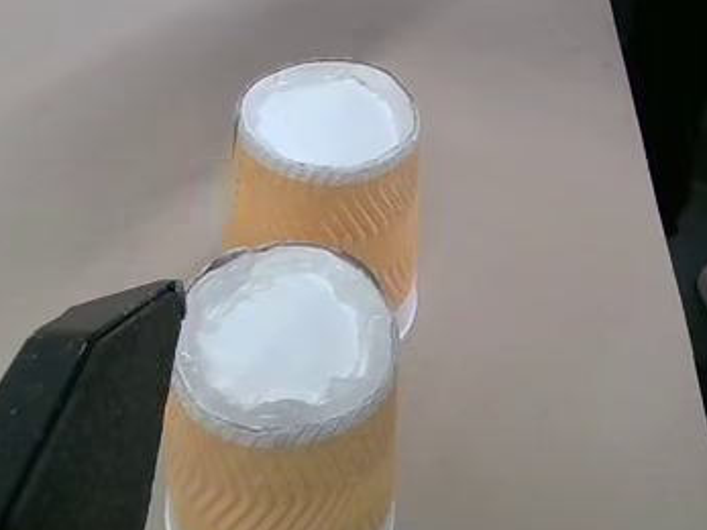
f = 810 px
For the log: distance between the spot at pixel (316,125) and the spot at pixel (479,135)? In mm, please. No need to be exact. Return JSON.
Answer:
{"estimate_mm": 156}
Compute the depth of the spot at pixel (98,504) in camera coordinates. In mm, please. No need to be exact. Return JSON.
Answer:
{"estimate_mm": 75}
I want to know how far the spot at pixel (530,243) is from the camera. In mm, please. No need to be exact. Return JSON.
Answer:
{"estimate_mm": 314}
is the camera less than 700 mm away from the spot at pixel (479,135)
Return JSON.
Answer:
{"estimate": true}
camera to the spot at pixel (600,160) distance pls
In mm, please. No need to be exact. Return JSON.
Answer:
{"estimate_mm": 352}
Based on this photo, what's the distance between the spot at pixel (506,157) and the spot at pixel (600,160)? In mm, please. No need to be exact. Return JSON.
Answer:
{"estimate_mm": 43}
